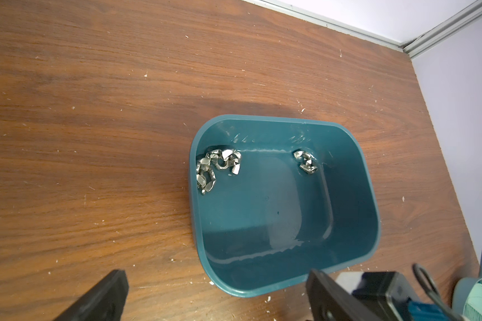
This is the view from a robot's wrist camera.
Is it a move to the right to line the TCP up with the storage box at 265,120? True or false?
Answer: True
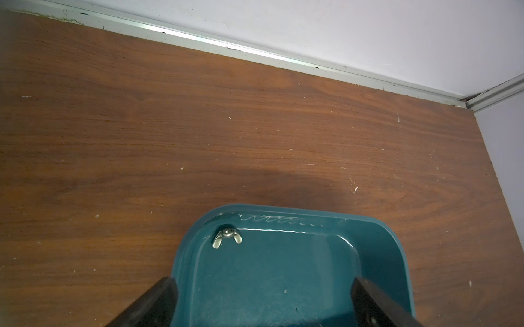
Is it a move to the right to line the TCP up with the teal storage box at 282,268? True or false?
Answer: True
